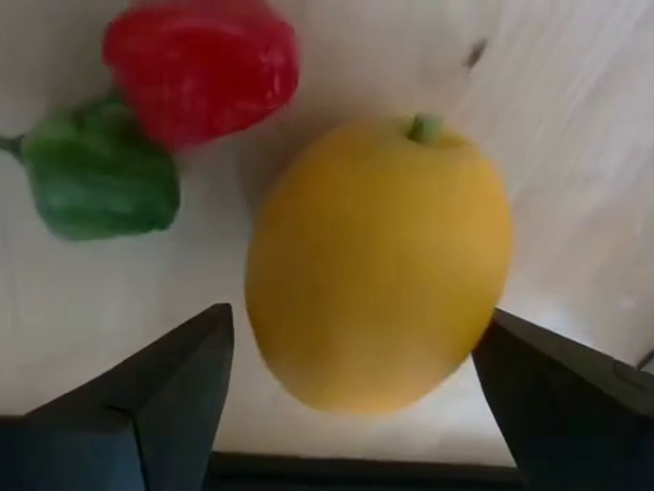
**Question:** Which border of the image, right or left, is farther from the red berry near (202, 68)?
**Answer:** Right

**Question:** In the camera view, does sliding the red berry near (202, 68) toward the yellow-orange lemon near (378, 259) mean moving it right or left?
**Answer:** Right

